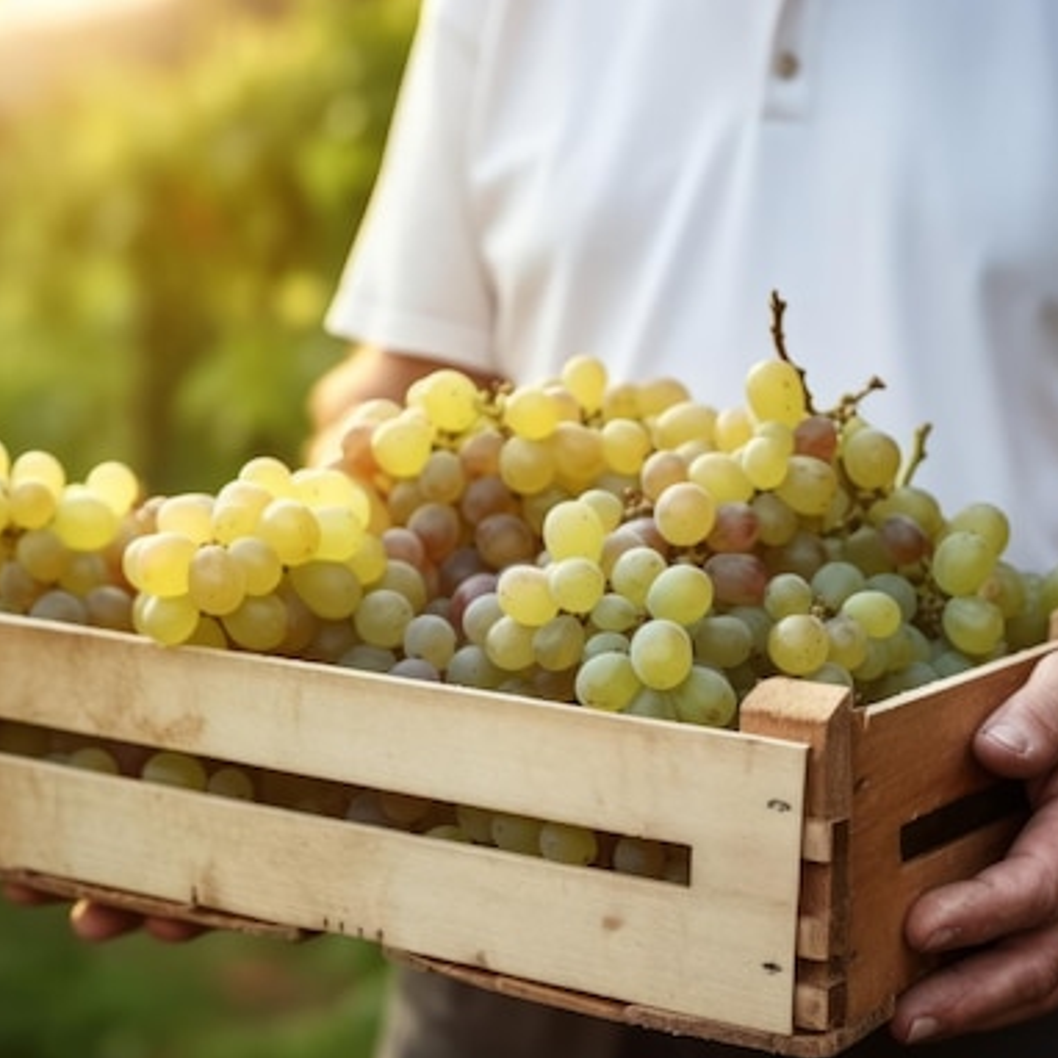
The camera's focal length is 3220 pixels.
Depth to the wooden crate seen at 455,909, please.
A. 0.68 metres
B. 1.26 metres
-> B. 1.26 metres
Depth estimate for the grape stem seen at 782,344, please.
A. 0.83 metres
B. 3.31 metres
C. 2.09 metres
D. 1.32 metres
-> D. 1.32 metres
Depth to point 294,607, please.
A. 0.81 metres
B. 0.31 metres
C. 0.50 metres
D. 1.32 metres
-> D. 1.32 metres
